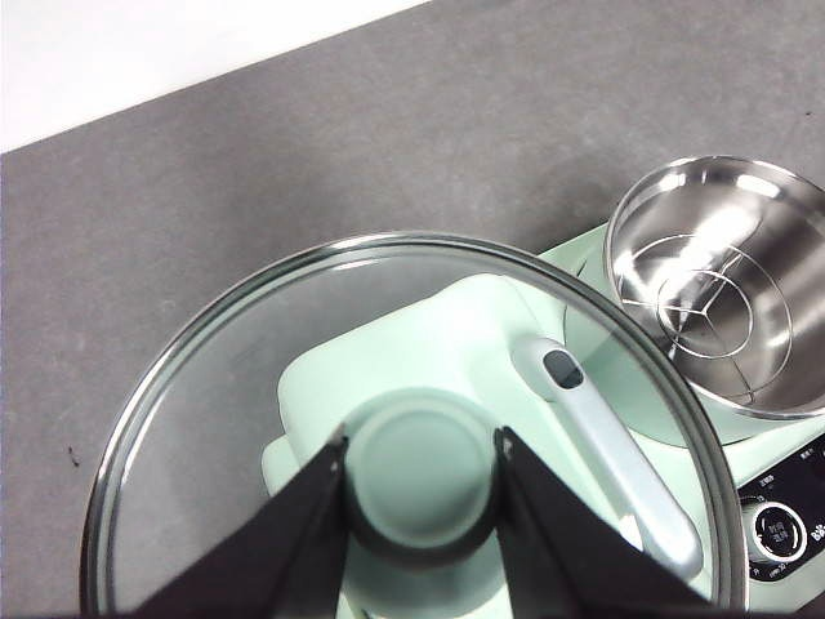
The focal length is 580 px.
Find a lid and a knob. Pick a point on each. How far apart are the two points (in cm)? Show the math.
Lid: at (433, 319), depth ≈ 35.8 cm
Knob: at (775, 528), depth ≈ 32.6 cm
Offset across the image ≈ 22.2 cm
Depth offset = 35.8 - 32.6 = 3.2 cm
Total distance = √(offset across the image² + depth offset²) = √(22.2² + 3.2²) = 22.4 cm
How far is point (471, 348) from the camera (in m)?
0.351
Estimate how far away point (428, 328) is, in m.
0.355
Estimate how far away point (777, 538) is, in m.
0.325
